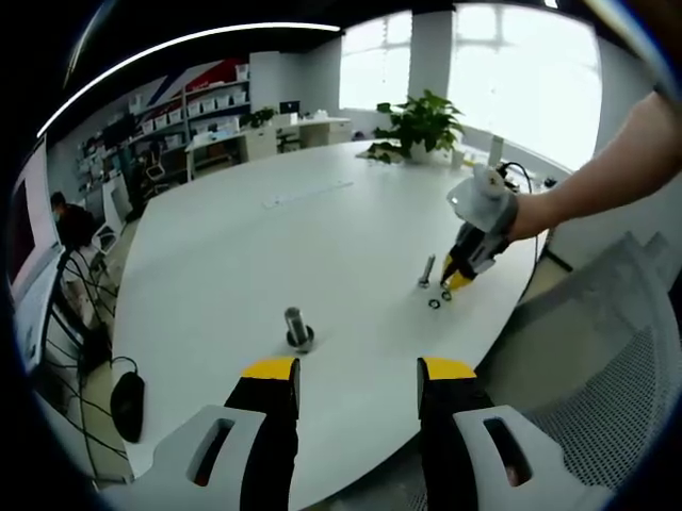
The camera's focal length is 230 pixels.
**Give the depth of point (x=360, y=78) relative to the camera.**
That's 308.2 centimeters.

**Give the depth of the white tabletop at (x=266, y=245) relative to the camera.**
That's 44.1 centimeters.

**Give the depth of point (x=190, y=137) relative to the camera.**
That's 352.3 centimeters.

**Give the depth of the stud at (x=297, y=328) relative to the camera.**
That's 24.3 centimeters.

**Give the depth of point (x=356, y=371) relative to the camera.**
That's 25.1 centimeters.

**Give the depth of point (x=204, y=103) relative to the camera.**
That's 322.8 centimeters.

**In the actual world, point (x=356, y=371) is how far from the white tabletop at (x=266, y=245)?**
About 31.1 centimeters, straight-line.

**Given point (x=453, y=242) and point (x=392, y=72), return the one closer to the camera.**
The nearer one is point (x=453, y=242).

